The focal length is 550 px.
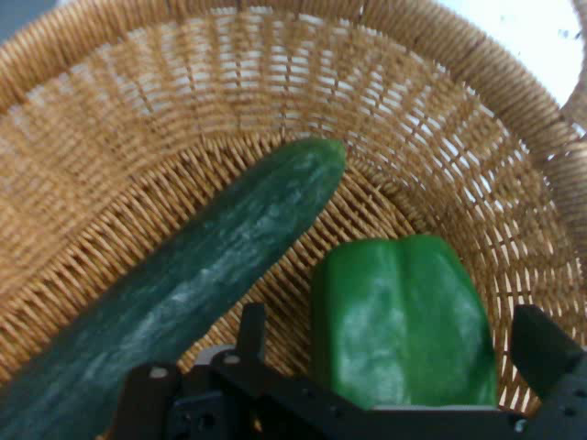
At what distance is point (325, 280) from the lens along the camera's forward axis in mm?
207

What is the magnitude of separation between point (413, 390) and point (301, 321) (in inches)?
3.01

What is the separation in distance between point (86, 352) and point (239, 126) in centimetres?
13.4

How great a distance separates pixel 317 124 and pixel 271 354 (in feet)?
0.372

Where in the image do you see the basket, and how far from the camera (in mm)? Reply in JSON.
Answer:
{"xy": [183, 137], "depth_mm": 272}

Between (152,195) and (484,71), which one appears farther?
(152,195)

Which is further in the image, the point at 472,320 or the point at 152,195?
the point at 152,195

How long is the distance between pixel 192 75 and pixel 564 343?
19.3 centimetres

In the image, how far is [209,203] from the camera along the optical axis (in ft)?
0.763

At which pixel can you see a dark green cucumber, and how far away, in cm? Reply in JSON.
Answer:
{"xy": [202, 275], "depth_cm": 20.7}

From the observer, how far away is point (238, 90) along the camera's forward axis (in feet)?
0.885

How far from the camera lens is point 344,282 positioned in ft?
0.656

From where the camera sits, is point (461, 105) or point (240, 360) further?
point (461, 105)

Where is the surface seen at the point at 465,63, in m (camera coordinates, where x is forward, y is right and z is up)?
(0.225, 0.069, 0.063)

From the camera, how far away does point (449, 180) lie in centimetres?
25.6

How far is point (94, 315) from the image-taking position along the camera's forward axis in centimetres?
19.6

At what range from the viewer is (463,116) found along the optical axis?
240mm

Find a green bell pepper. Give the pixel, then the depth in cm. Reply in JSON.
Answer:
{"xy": [404, 302], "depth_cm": 19.6}

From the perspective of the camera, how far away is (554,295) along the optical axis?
0.221m

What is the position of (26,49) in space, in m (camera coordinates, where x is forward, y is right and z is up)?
(0.210, -0.101, 0.064)
